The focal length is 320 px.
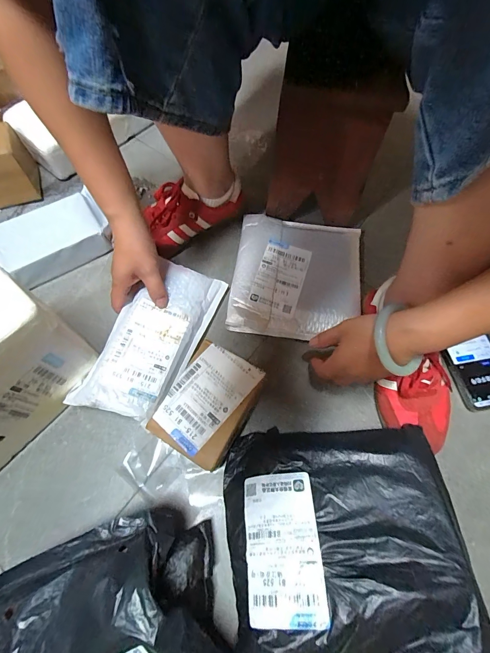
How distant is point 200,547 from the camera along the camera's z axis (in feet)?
1.193

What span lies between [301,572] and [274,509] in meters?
0.059

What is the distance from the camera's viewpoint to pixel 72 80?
0.724ft

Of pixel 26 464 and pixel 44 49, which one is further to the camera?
pixel 26 464

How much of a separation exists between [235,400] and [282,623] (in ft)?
0.682

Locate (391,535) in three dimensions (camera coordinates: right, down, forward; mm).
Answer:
(151, 215, 328)

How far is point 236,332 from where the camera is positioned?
49.3 cm

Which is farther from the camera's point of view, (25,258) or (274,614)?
(25,258)

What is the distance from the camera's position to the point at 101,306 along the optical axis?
1.671 ft

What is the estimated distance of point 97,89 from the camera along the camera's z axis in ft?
0.715

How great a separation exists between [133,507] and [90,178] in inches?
15.86

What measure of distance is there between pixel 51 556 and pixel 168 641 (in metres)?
0.134

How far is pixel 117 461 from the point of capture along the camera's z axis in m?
0.417

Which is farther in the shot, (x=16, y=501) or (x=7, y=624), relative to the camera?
(x=16, y=501)

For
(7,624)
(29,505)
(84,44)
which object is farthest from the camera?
(29,505)

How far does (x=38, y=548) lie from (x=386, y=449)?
16.84 inches

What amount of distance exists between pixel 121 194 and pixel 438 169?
338 mm

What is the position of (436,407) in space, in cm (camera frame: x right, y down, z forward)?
(25.7, 10.9, 42.3)

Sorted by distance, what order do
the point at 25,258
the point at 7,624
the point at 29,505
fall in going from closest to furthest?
the point at 7,624, the point at 29,505, the point at 25,258

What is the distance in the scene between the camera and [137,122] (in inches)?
26.76

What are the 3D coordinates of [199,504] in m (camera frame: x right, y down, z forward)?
(-0.058, 0.224, 0.403)

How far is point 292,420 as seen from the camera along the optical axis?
448 millimetres

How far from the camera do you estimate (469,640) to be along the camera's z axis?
0.281 meters
